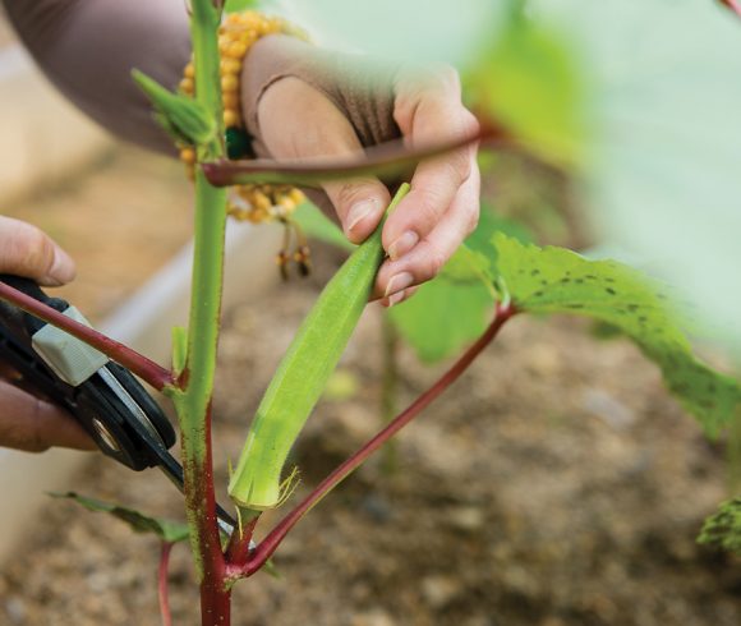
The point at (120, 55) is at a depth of 77 cm.
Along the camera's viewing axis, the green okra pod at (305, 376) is 52 cm out.
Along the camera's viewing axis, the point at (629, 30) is 30 cm out.
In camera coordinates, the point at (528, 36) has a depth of 29 cm.
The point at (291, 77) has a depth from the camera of 64 cm.
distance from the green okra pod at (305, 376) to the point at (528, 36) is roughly 25 cm
